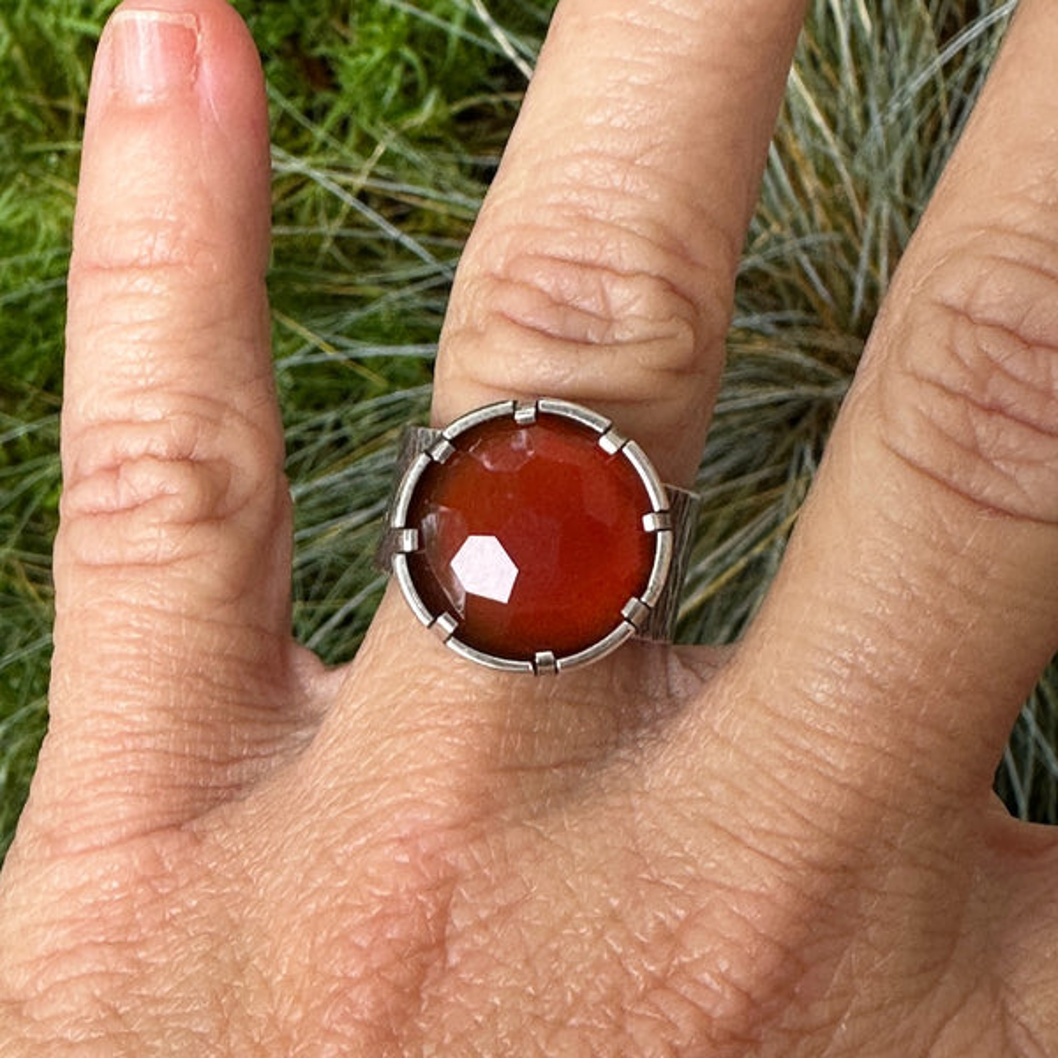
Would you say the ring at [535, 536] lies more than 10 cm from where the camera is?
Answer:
yes
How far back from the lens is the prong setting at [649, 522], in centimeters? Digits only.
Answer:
14.4
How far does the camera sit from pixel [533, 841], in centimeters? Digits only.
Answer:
14.9
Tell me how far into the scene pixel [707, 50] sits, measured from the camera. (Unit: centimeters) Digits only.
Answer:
15.2
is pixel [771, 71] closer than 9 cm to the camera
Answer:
no
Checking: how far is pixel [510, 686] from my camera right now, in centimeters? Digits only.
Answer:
15.0
